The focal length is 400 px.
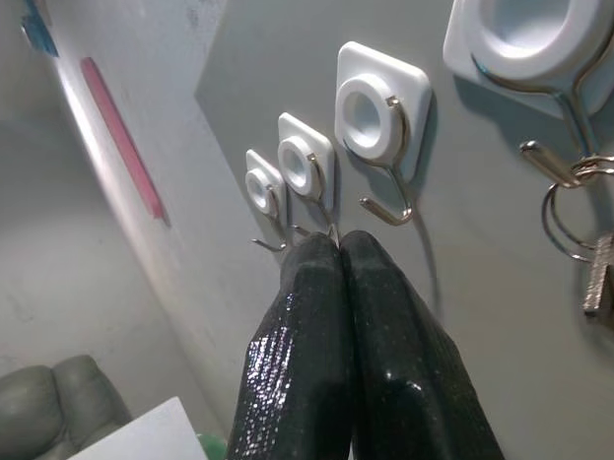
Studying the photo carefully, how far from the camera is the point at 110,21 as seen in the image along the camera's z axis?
15.99 inches

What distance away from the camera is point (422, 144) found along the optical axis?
0.127 metres

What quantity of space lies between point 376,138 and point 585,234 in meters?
0.068

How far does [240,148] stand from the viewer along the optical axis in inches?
10.16

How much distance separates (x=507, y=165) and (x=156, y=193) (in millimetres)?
621

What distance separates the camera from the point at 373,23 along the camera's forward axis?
122 mm

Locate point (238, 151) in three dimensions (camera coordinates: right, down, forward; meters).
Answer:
(-0.046, -0.053, 0.266)

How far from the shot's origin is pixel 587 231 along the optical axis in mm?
92

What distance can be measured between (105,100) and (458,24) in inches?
25.83

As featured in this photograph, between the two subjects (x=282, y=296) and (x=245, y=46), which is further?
(x=245, y=46)

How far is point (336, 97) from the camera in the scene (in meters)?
0.142

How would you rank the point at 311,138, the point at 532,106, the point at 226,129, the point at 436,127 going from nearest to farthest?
the point at 532,106 → the point at 436,127 → the point at 311,138 → the point at 226,129

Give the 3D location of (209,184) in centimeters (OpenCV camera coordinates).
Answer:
(-9.0, -4.2, 36.5)

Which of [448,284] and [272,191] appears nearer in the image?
[448,284]

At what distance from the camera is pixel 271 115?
20.3cm

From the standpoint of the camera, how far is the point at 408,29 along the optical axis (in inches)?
4.38

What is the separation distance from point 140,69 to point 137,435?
0.810 meters

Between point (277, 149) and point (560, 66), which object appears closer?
point (560, 66)

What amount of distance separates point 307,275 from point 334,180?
0.377 ft

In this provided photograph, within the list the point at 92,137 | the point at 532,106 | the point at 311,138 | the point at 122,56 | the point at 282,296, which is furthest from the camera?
the point at 92,137

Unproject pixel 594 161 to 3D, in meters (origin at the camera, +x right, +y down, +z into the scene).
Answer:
(0.062, -0.015, 0.084)

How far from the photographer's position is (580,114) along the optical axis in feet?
0.274
